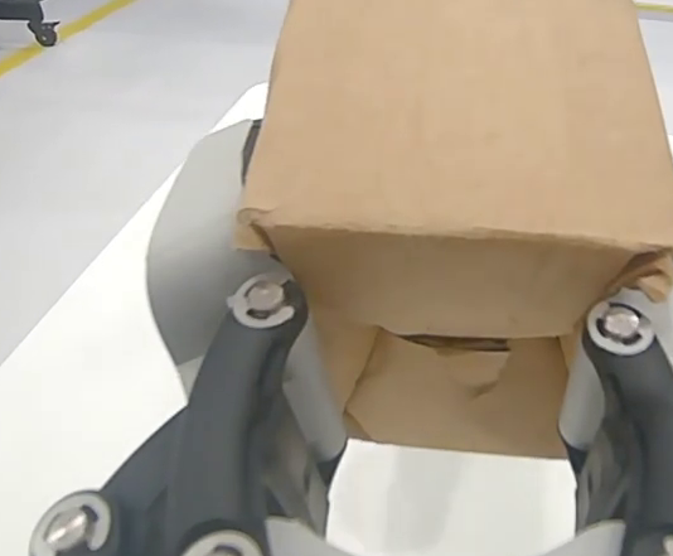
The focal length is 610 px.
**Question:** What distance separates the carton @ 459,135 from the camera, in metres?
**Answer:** 0.091 m.

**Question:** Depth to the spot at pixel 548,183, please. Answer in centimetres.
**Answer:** 8.6 cm.

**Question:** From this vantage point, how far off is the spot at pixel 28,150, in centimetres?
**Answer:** 182.1 cm.

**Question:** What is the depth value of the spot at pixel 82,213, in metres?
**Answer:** 1.587 m.

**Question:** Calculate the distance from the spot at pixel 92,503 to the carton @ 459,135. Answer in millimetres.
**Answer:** 68 mm.

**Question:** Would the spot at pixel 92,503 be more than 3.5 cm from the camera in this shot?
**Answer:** Yes.

